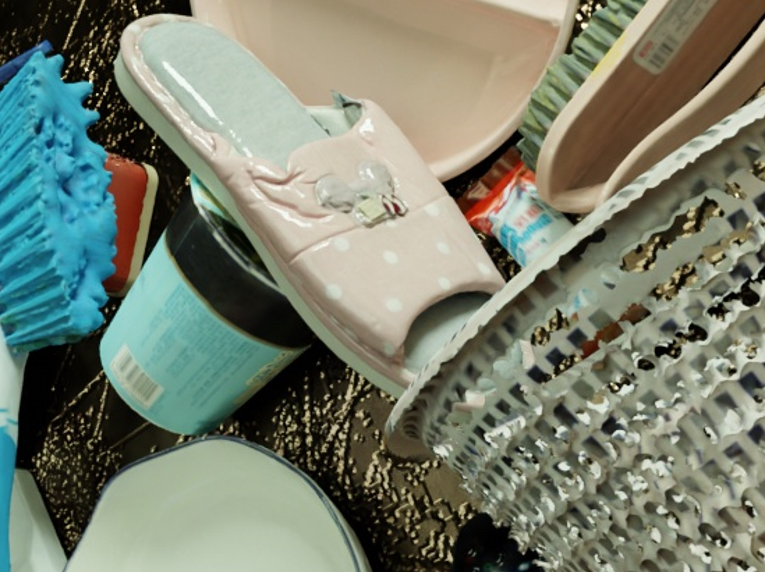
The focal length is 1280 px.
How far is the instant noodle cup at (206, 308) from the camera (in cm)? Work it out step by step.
Edges: (182, 195), (312, 344)
True span ~ 10.3 cm
Span in the image = sqrt((312 - 182)**2 + (344 - 195)**2) = 198 px
Depth = focal length * true span / span in the image = 1280 * 10.3 / 198 = 66.6 cm
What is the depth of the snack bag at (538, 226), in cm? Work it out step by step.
Edges: (484, 174), (615, 338)
True span ~ 9.7 cm
Span in the image = sqrt((615 - 484)**2 + (338 - 174)**2) = 210 px
Depth = focal length * true span / span in the image = 1280 * 9.7 / 210 = 59.1 cm
